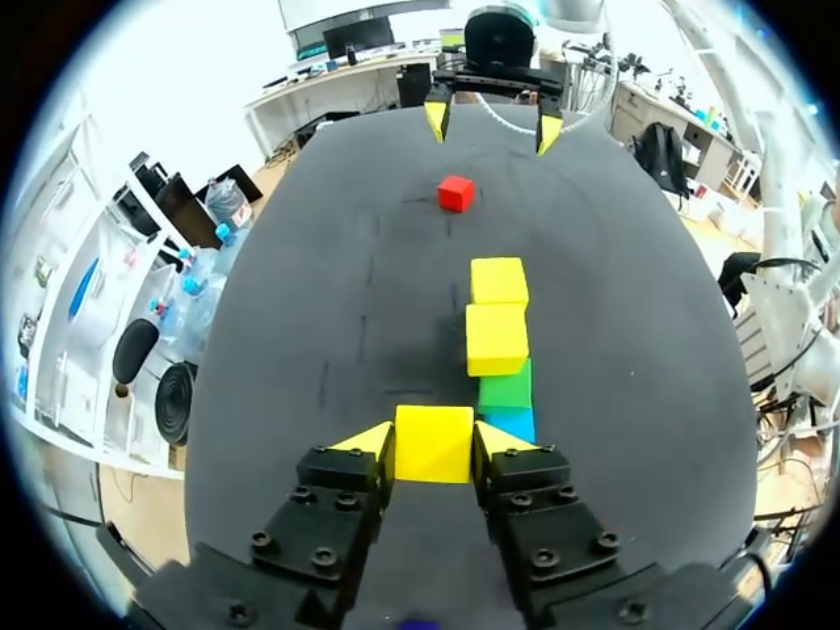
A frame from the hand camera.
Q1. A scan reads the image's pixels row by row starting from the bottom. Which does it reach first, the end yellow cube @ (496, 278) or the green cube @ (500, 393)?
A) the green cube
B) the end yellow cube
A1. A) the green cube

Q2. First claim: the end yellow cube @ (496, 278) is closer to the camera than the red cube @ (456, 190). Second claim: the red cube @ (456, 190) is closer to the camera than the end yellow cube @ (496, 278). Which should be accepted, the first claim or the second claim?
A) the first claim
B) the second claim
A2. A) the first claim

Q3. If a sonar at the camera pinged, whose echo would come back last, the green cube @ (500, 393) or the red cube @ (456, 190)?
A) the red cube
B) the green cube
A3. A) the red cube

